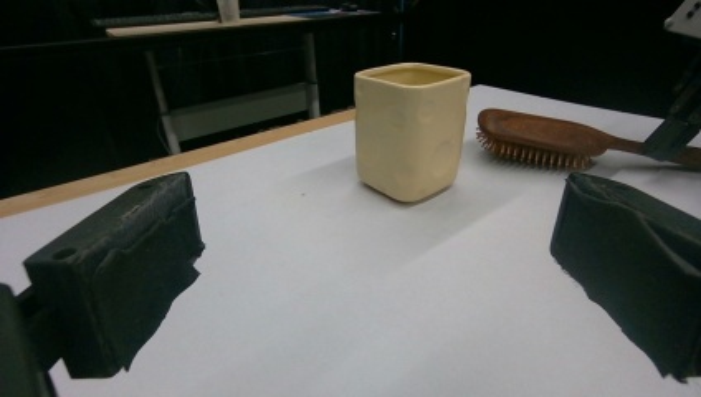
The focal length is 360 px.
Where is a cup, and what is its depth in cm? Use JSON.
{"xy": [410, 95], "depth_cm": 27.9}
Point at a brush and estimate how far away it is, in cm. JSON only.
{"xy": [541, 141], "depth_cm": 38.0}
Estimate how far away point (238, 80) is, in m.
2.050
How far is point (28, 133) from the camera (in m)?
1.449
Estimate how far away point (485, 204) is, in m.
0.337
